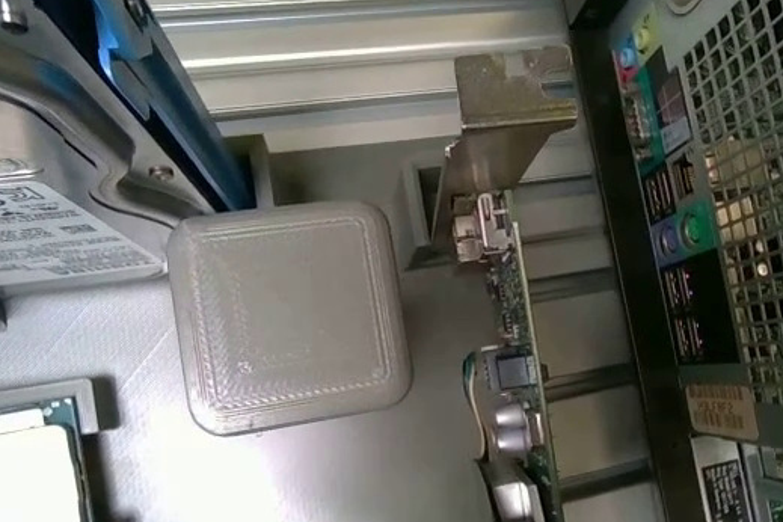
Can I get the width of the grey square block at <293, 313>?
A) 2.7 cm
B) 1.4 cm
A) 2.7 cm
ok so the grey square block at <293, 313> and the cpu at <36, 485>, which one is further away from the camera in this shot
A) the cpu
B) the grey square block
A) the cpu
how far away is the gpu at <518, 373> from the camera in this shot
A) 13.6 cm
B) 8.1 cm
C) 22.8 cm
A) 13.6 cm
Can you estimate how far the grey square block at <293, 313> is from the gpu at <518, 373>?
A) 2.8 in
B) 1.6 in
A) 2.8 in
